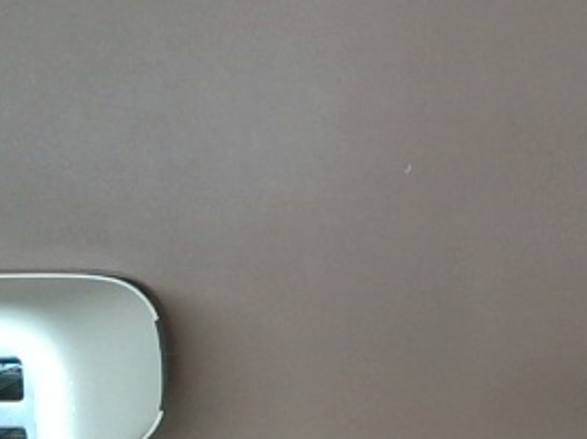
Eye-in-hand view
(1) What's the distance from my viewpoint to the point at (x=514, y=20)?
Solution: 0.608 m
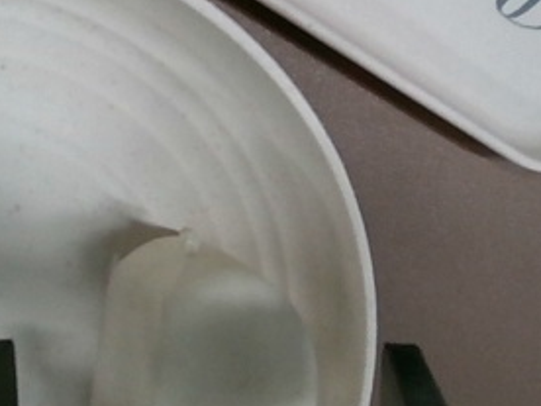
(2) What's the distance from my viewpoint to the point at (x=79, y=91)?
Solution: 0.157 m
